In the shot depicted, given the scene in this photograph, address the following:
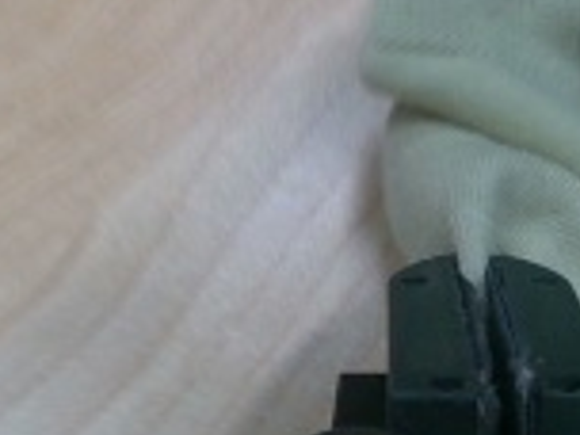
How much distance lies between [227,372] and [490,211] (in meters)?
0.044

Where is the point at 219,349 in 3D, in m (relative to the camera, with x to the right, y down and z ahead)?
(-0.010, 0.019, 0.121)

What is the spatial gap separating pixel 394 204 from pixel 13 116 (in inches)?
2.59

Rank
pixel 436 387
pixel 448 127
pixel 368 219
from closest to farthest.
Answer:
pixel 436 387 → pixel 448 127 → pixel 368 219

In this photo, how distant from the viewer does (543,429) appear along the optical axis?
69mm

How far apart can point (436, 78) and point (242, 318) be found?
45mm

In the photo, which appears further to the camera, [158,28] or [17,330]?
[158,28]

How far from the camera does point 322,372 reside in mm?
118

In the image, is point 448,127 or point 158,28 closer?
point 448,127

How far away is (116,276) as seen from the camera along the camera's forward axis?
12.7cm

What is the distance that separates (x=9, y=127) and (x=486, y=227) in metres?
0.080

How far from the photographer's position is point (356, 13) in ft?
0.497

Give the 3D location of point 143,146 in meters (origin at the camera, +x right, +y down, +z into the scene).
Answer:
(-0.023, -0.011, 0.138)

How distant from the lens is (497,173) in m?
0.104

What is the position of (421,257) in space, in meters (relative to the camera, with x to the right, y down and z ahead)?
(0.018, 0.005, 0.110)

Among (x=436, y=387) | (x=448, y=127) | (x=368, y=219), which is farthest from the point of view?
(x=368, y=219)

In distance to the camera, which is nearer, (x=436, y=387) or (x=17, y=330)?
(x=436, y=387)

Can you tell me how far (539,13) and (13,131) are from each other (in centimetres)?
8.4

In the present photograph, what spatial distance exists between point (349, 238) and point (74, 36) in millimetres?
60

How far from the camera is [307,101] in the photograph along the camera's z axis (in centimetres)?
14.2

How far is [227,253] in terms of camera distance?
0.128 meters

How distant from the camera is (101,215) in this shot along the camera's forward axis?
132mm

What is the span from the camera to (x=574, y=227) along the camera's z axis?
0.103 metres
